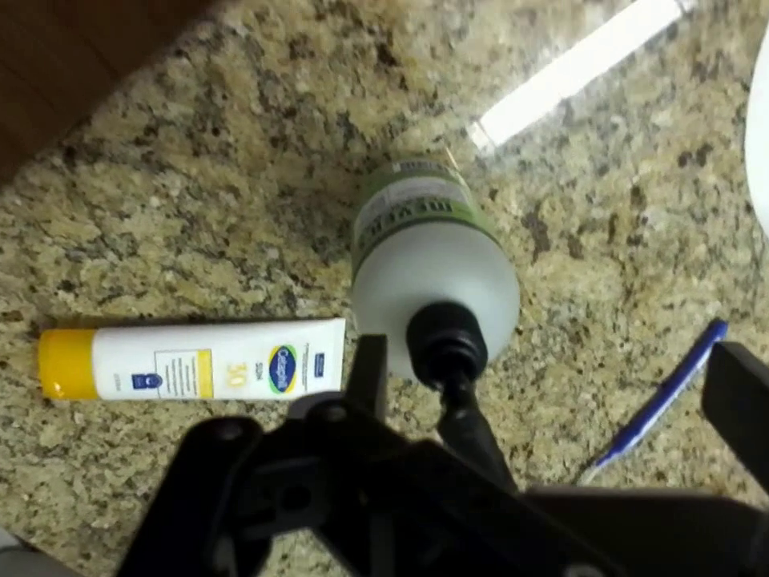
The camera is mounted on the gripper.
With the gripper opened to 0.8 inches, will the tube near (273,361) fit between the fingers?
no
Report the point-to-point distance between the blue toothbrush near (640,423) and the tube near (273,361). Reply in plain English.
My estimate is 10.3 inches.
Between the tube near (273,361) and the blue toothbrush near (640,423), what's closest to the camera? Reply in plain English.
The tube.
